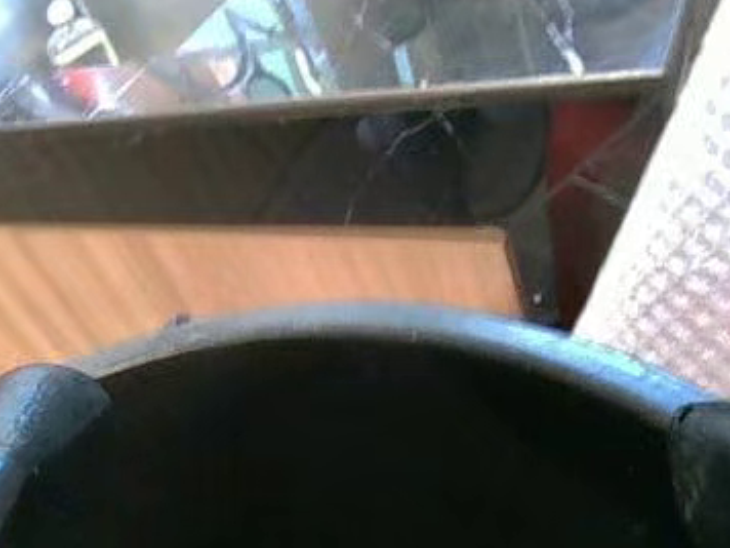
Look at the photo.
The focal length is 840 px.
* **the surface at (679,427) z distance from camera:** 0.100 m.
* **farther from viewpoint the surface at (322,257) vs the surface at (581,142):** The surface at (322,257).
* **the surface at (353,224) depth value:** 0.524 m.
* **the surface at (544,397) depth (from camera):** 0.153 m.
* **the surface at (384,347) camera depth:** 0.173 m.
